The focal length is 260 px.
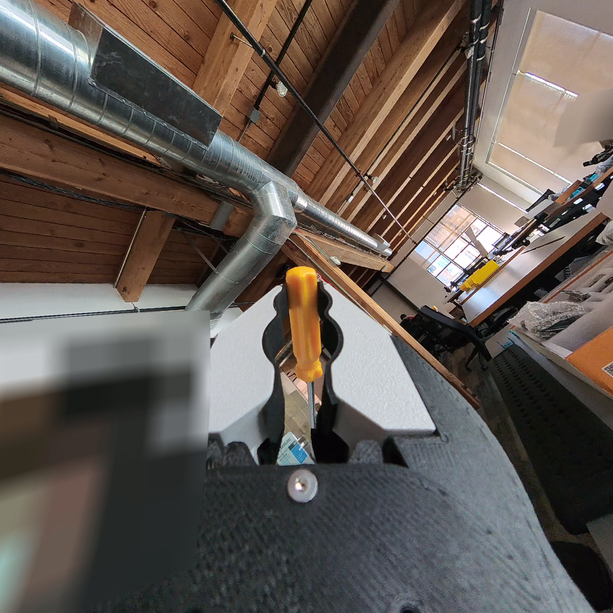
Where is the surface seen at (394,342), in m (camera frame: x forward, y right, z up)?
(0.092, 0.031, -0.013)

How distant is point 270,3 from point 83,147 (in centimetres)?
161.8

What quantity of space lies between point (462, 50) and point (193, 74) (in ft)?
12.649

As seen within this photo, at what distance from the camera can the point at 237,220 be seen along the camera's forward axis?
8.317ft

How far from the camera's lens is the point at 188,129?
1.635 metres

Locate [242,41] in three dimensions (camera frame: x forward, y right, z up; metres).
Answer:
(1.818, -0.455, 1.875)

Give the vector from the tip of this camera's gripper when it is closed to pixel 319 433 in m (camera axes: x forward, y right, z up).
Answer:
(0.033, 0.011, -0.105)

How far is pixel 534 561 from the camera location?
1.73 inches

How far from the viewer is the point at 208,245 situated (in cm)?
337.6

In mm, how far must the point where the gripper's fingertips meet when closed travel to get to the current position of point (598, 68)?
6174

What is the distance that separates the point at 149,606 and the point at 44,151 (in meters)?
2.106

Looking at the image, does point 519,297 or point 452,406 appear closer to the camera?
point 452,406

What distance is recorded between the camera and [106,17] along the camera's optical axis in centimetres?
155.1

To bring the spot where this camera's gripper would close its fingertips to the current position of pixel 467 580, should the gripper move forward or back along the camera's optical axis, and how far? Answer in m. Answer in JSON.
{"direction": "back", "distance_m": 0.114}

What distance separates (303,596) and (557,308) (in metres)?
0.691

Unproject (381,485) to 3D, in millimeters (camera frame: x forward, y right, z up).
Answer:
(50, 15, -35)

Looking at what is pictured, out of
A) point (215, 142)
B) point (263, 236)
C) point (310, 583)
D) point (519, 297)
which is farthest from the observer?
point (263, 236)

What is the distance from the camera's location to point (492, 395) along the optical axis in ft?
8.128

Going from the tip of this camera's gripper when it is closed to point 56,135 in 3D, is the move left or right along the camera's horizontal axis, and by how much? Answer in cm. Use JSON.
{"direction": "left", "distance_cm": 137.8}

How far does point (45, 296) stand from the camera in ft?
7.555

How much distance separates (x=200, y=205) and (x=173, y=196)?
258 millimetres

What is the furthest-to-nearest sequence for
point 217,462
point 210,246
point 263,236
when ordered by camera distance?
1. point 210,246
2. point 263,236
3. point 217,462

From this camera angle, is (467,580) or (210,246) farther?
(210,246)

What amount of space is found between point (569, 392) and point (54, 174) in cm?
229.2

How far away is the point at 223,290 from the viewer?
2782 millimetres

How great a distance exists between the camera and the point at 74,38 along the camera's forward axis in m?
1.168

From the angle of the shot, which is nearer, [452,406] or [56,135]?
[452,406]
